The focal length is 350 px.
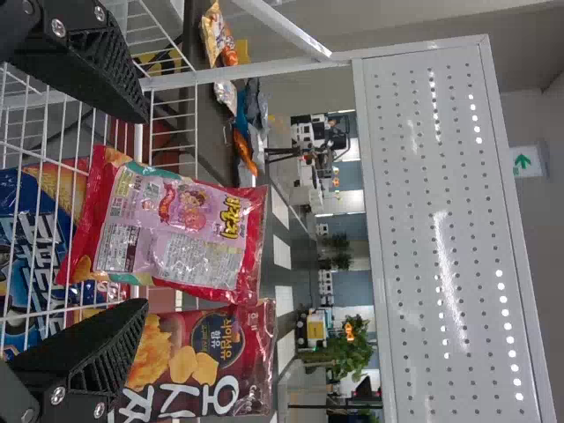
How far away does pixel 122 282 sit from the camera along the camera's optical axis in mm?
411

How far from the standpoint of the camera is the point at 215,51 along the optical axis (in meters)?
1.376

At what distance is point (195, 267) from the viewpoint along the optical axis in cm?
42.6

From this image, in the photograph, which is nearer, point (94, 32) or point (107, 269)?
point (94, 32)

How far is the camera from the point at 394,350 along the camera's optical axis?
0.425 meters

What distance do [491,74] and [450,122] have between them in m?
0.085

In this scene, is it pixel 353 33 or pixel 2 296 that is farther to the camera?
pixel 353 33

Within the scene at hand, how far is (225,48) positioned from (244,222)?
4.126ft

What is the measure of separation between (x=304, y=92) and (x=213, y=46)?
106.0 cm

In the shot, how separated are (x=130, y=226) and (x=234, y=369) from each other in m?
0.221

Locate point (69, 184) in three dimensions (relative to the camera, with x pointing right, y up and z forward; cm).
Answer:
(-26.3, 3.0, 41.9)

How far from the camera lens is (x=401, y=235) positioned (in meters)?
0.451

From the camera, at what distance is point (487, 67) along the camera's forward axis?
0.467 m

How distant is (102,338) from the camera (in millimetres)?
125

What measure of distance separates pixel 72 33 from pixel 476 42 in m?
0.526

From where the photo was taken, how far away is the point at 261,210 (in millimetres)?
507

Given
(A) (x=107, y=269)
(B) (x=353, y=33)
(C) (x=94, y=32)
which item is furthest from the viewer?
(B) (x=353, y=33)

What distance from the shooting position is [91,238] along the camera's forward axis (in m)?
0.407

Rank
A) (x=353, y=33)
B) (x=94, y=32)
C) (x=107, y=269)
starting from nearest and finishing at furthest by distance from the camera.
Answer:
1. (x=94, y=32)
2. (x=107, y=269)
3. (x=353, y=33)

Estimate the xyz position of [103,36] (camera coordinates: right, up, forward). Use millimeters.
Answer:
(-58, 56, 110)

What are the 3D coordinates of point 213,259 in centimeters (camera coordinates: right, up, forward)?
(-9.0, -6.3, 43.6)

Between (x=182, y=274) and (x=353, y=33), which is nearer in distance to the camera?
(x=182, y=274)

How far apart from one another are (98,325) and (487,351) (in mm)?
431
